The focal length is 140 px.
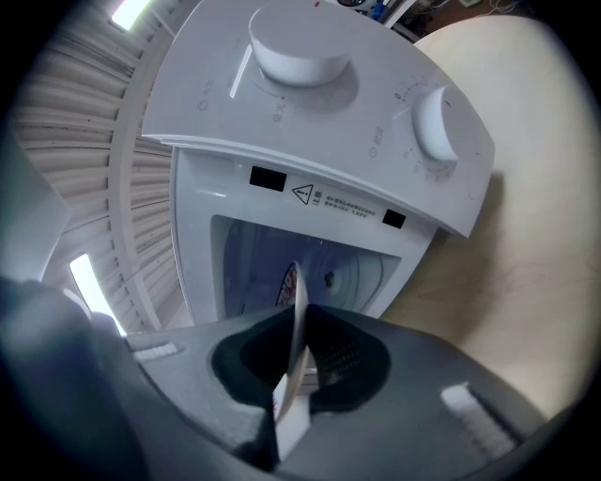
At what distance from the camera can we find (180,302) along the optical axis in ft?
7.245

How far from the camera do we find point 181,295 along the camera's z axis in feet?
7.655
